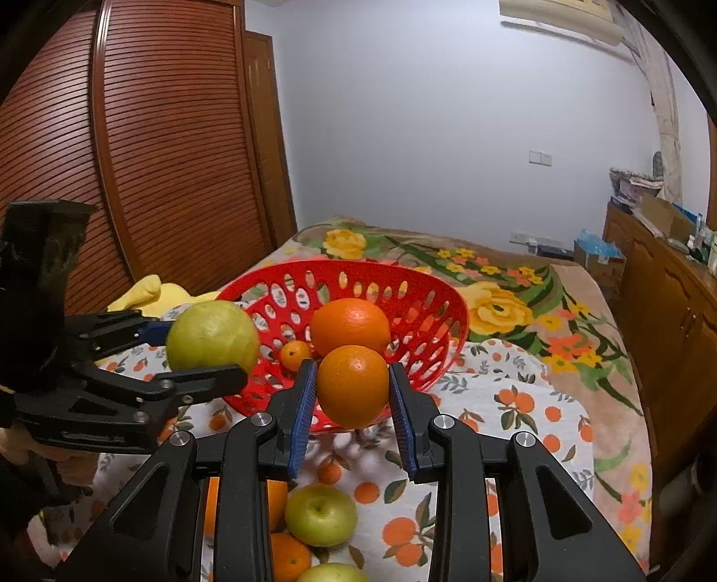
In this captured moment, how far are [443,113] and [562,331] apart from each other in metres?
1.584

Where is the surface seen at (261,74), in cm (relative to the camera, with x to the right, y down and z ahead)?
(-70.0, -171.1, 152.6)

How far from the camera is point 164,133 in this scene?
0.687 m

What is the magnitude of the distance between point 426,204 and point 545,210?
2.987 feet

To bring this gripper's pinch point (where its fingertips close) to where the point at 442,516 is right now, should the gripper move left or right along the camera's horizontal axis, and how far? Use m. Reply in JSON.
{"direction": "right", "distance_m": 0.020}

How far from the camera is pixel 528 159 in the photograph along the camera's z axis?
1.406 meters

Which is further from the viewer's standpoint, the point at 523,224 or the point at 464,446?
the point at 523,224

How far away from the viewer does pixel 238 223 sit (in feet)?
3.776

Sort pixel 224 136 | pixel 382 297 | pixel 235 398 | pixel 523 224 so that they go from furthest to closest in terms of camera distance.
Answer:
pixel 523 224 > pixel 224 136 > pixel 382 297 > pixel 235 398

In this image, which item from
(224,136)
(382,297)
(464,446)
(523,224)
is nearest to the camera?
(464,446)

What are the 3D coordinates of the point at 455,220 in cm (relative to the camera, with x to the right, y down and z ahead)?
(76.9, -56.9, 190.1)

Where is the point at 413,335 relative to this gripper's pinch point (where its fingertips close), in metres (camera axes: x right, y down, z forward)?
(0.066, 0.006, 0.165)

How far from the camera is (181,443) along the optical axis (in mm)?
61

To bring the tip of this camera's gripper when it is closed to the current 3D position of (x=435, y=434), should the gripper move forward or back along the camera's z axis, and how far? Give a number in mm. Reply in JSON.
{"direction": "back", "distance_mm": 56}

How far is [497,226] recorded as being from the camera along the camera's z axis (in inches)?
70.14

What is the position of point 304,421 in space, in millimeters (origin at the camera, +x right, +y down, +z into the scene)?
(-16, 42, 87)

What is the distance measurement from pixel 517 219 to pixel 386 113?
1.207 meters

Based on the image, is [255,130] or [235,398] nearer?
[235,398]

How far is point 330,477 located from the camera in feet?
0.660

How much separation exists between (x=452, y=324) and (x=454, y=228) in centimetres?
191.7

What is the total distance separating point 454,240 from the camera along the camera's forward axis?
1.252 meters

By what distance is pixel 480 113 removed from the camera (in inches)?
54.65

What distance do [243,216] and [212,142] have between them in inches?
15.25

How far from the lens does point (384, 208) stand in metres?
2.097

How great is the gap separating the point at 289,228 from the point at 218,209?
1.353 metres

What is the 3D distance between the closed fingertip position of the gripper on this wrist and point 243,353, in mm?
68

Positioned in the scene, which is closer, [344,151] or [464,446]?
[464,446]
